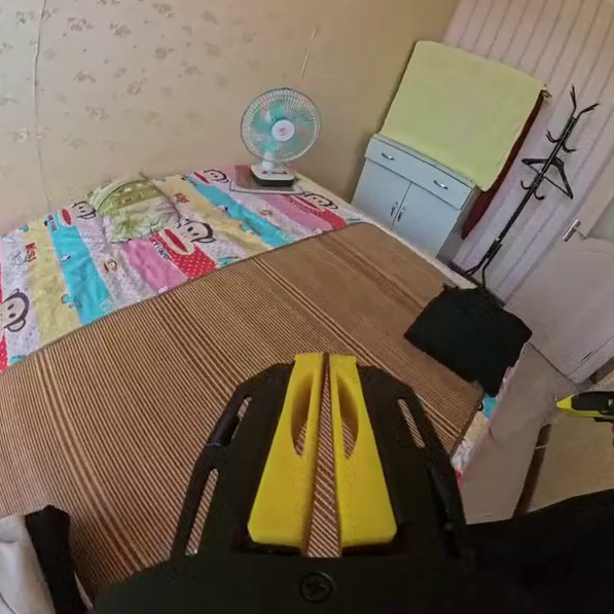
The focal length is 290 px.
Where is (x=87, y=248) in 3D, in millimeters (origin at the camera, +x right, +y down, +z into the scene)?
(-823, -253, 922)

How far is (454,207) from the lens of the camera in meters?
2.017

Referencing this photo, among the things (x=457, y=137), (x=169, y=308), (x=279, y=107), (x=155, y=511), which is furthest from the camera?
(x=457, y=137)

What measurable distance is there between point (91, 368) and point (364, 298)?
0.877 metres

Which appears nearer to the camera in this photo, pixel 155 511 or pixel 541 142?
pixel 155 511

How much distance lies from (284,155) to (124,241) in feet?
3.062

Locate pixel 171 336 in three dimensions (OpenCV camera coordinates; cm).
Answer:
(-37.5, 7.1, 74.9)

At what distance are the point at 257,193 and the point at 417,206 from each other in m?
1.418

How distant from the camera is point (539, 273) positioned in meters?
2.104

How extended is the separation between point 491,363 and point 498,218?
1.907 metres

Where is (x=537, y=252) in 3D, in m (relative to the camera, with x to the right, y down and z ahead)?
(2.004, -0.576, 2.053)

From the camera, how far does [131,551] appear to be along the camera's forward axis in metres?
0.372

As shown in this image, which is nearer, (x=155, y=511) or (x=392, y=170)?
(x=155, y=511)

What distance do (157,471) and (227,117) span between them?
1.716m

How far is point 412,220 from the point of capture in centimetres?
230.9

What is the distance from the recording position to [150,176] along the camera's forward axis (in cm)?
136.9

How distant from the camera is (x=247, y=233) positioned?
1.156 m

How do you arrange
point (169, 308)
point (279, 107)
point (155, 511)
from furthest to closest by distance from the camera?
point (279, 107) → point (169, 308) → point (155, 511)

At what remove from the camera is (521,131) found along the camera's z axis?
5.347ft

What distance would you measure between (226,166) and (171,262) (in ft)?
3.194

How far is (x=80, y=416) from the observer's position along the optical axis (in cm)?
54.1

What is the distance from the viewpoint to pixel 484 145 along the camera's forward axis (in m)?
1.817

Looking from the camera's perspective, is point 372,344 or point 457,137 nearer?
point 372,344
